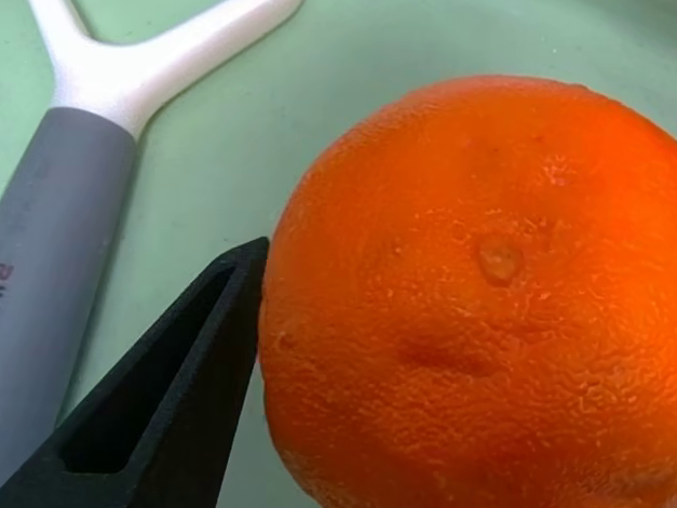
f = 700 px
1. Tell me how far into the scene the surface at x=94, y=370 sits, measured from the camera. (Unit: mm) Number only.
151
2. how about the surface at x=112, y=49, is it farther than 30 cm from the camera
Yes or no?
no
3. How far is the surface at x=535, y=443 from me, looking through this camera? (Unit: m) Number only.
0.071
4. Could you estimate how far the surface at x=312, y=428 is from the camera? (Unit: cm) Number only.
8.2
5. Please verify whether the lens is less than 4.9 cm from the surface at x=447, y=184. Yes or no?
no
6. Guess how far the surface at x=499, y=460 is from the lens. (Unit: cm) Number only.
7.2
